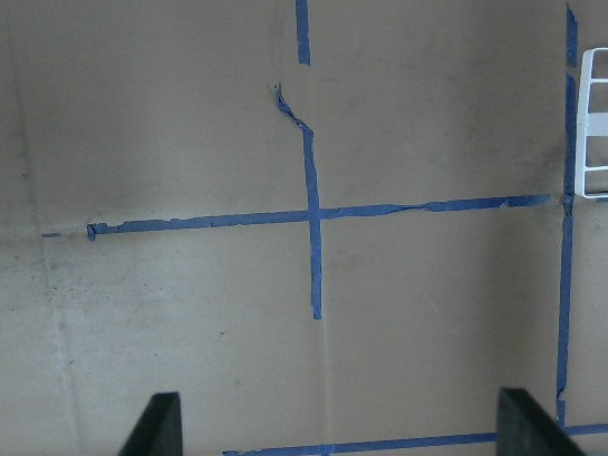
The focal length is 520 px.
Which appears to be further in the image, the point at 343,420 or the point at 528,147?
the point at 343,420

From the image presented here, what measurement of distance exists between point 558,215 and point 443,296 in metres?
0.13

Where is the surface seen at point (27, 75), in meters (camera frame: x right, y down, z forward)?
(-0.241, -0.133, 0.443)

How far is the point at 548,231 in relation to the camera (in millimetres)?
488

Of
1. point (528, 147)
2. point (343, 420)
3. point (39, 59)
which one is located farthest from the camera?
point (343, 420)

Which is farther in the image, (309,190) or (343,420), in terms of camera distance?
(343,420)

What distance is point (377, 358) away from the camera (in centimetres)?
50.7

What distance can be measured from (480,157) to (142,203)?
312 millimetres

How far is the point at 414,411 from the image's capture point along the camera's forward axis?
1.707 ft

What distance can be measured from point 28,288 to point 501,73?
475mm

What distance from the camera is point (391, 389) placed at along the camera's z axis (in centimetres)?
51.5

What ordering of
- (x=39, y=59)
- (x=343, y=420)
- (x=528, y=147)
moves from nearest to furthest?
(x=39, y=59) < (x=528, y=147) < (x=343, y=420)

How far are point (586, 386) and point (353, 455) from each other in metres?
0.24

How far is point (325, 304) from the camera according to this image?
0.49 metres

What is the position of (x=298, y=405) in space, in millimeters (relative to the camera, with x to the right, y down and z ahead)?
(-6, 175, 514)

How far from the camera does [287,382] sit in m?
0.51

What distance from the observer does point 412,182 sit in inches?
18.66

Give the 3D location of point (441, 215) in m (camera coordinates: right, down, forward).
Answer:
(0.128, -0.012, 0.481)

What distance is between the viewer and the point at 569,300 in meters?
0.50

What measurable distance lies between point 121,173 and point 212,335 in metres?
0.17

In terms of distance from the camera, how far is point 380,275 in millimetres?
491

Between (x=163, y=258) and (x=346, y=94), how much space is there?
0.23 m
